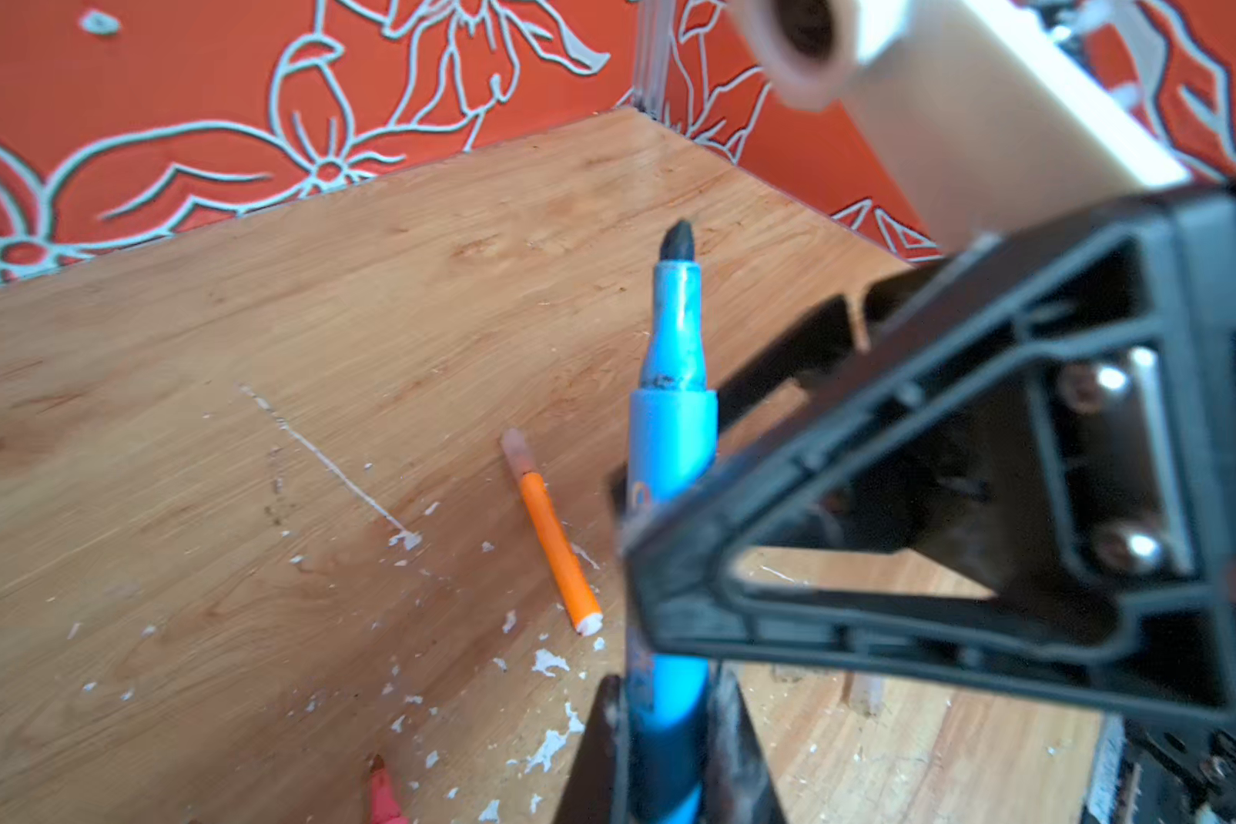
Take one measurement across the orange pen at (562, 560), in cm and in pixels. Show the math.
Physical span ≈ 13.4 cm
Opposite edges: (507, 431), (593, 633)
Span in pixels = √((593 - 507)² + (633 - 431)²) = 220 px
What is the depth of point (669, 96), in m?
0.785
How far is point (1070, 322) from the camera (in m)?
0.070
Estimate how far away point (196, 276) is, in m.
0.412
